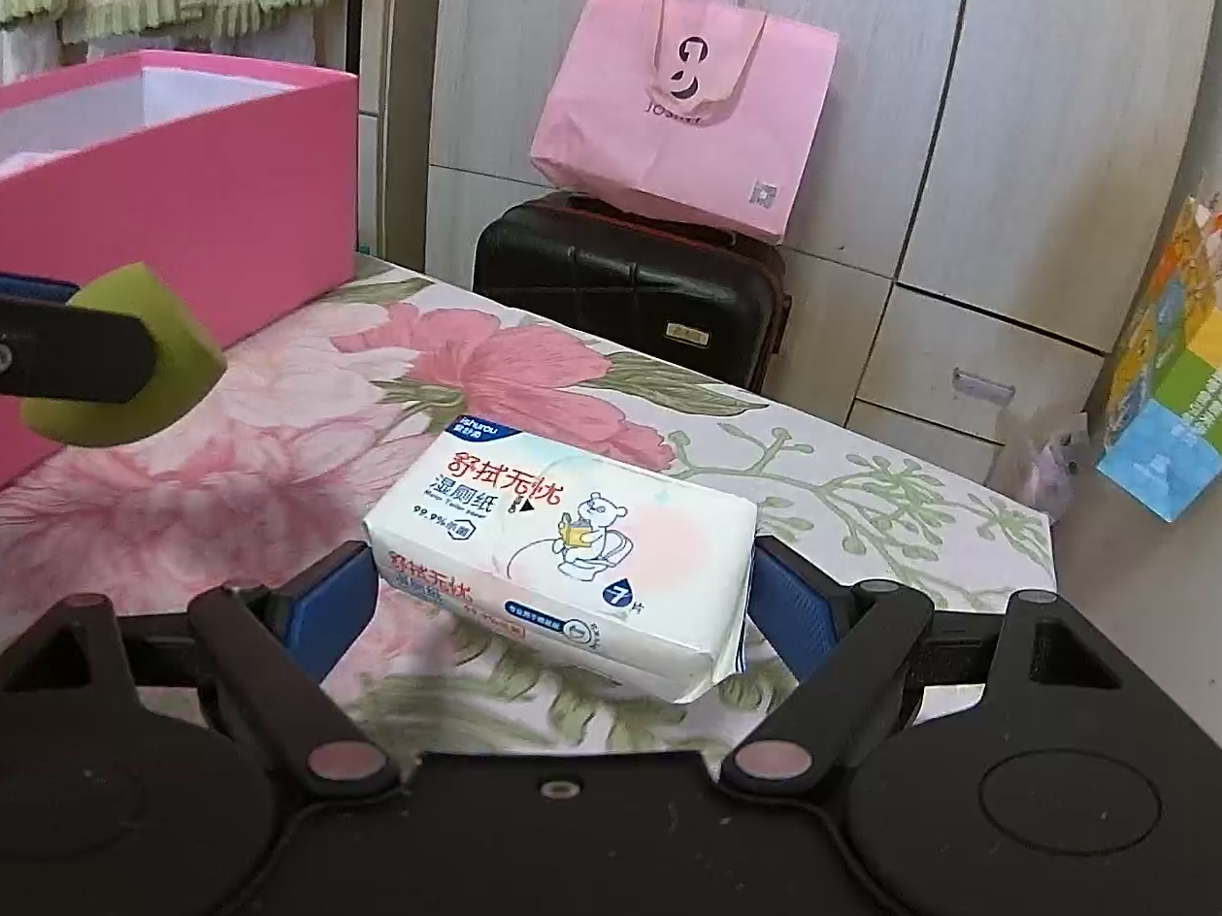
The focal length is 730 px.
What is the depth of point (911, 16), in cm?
71.4
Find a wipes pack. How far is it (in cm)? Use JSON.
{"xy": [562, 556], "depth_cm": 12.9}
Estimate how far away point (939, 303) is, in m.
0.88
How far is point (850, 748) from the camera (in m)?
0.06
